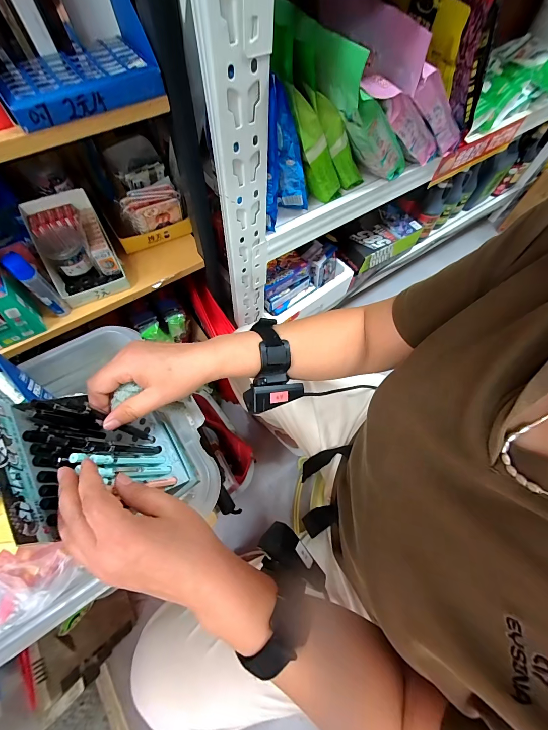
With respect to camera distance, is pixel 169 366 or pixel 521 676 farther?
pixel 169 366

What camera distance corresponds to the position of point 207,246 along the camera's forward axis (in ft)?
2.66

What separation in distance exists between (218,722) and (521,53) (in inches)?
56.08

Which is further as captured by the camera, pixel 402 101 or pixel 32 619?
pixel 402 101

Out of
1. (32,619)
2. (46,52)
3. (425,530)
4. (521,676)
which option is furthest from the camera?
(46,52)

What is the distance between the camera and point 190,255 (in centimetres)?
61.6

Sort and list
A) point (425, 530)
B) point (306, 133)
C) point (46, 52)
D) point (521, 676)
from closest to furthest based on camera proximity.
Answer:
point (521, 676) → point (425, 530) → point (46, 52) → point (306, 133)

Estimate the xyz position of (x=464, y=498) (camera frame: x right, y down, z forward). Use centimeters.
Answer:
(12.3, 8.6, 19.4)

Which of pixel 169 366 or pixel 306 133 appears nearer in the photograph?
pixel 169 366

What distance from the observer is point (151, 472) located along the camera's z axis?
0.35 meters

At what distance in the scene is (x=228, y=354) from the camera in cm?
32.1

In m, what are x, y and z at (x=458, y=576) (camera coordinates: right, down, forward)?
(0.112, 0.129, 0.182)

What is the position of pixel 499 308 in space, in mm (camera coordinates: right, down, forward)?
(157, -39, 208)

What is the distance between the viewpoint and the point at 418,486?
226 mm

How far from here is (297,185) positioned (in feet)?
1.75

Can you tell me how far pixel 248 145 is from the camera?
0.40 m

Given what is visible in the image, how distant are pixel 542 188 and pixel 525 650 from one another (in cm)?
146.4

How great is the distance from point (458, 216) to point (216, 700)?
54.09 inches

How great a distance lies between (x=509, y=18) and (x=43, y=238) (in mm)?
1346

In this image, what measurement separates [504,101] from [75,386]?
1.03 meters

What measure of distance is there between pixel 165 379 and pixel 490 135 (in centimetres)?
94.3

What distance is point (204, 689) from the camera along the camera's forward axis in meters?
0.37

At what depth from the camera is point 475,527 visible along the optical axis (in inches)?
7.19
